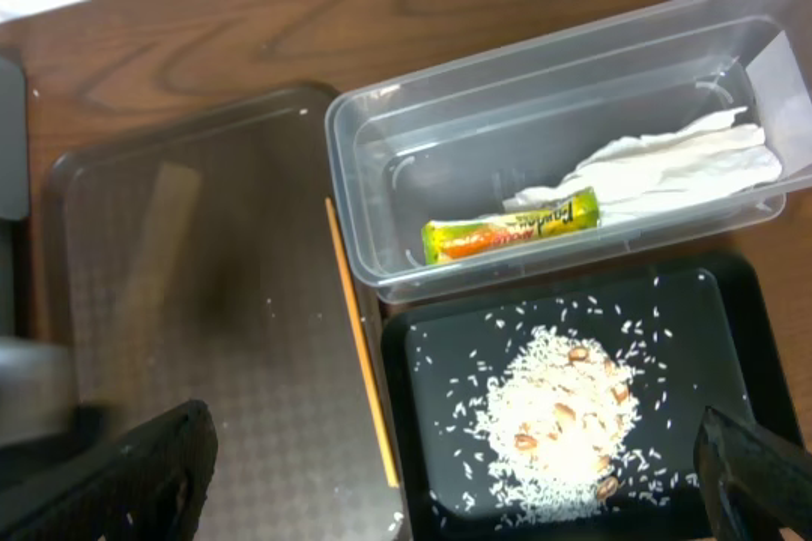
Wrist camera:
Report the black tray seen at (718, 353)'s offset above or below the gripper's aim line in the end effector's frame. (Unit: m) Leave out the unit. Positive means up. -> -0.137
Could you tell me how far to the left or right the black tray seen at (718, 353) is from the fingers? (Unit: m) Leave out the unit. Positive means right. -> 0.199
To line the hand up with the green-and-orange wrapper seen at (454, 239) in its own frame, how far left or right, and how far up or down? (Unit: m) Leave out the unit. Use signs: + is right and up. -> 0.003, -0.063
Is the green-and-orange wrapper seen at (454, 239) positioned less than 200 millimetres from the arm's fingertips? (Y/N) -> N
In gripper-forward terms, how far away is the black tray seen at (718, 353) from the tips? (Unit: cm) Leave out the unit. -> 23.2
